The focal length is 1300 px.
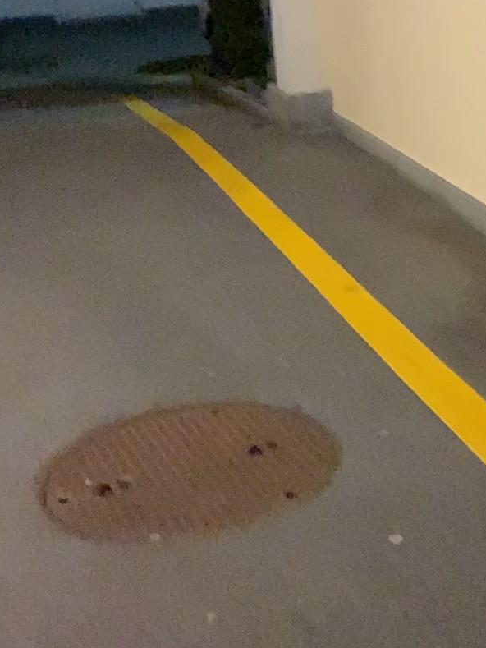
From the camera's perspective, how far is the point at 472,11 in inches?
187

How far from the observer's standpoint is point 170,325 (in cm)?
434

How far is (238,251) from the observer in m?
4.99

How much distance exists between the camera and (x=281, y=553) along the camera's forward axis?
9.58 feet

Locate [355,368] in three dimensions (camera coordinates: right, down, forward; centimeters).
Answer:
(33, 13, 386)

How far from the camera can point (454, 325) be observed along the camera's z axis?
407cm

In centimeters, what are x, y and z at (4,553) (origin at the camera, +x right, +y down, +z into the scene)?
(-53, 51, 307)

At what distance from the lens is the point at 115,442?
11.7 feet

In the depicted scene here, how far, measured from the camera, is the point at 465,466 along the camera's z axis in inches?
125

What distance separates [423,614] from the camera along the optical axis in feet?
8.58

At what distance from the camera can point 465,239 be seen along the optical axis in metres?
4.90
